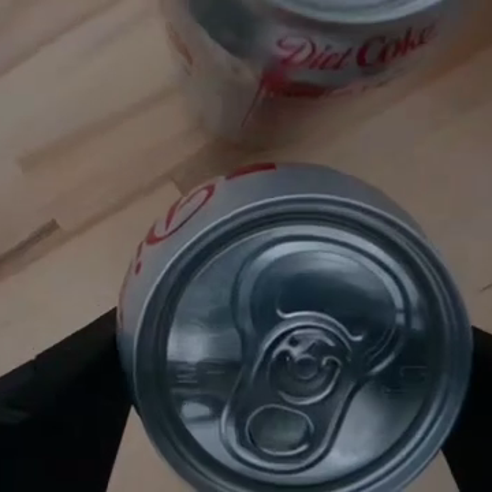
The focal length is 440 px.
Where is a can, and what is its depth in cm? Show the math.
Position in the image: (295, 328)
Edge pixels: (119, 326), (469, 326)
Size in the image = 469 - 119 = 350 px
Real size ≈ 6.3 cm
Depth = focal length × real size / size in the image = 440 × 6.3 / 350 = 7.9 cm
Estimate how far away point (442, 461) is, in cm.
20.7
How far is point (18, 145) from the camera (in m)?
0.18
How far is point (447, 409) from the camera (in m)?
0.08
